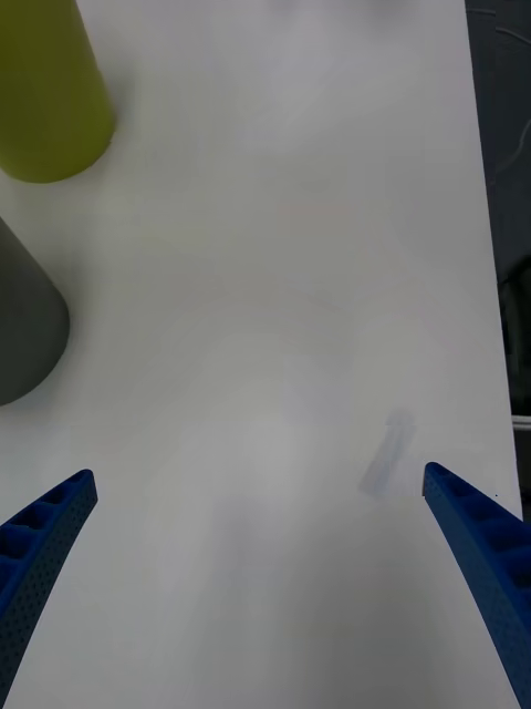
Q: Say the depth of the point near (22,322). Give it in m. Tell me briefly.
A: Around 0.365m.
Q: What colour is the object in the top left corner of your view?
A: It is yellow-green.
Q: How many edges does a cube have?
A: A cube has twelve edges.
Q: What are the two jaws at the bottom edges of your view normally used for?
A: Gripping and holding objects
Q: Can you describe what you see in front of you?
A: I'm looking down at a mostly empty white surface with a faint smudge towards the right. Two rounded objects, one yellow-green and one dark grey, are partly in view on the left, and my two blue gripper fingers reach in from the bottom corners. A dark area lies beyond the surface's right edge.
